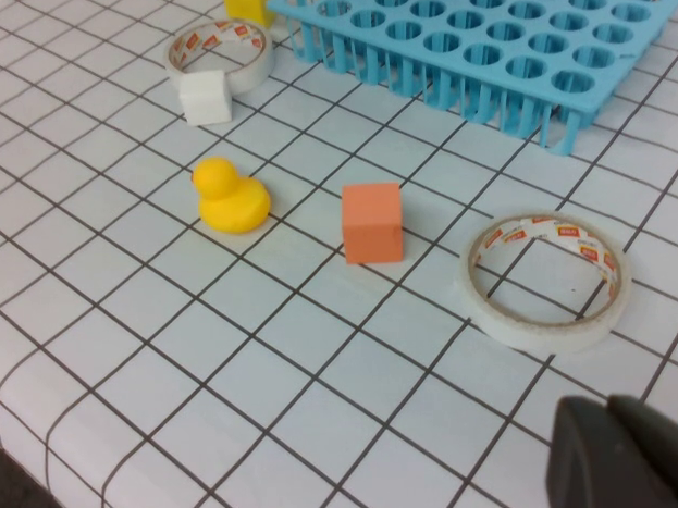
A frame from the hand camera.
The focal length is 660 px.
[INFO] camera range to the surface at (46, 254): 440 millimeters
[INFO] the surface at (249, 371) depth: 368 millimeters
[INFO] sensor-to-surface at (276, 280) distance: 411 millimeters
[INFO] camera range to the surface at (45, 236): 451 millimeters
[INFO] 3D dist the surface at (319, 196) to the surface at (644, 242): 210 millimeters
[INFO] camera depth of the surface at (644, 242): 409 millimeters
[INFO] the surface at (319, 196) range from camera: 460 millimeters
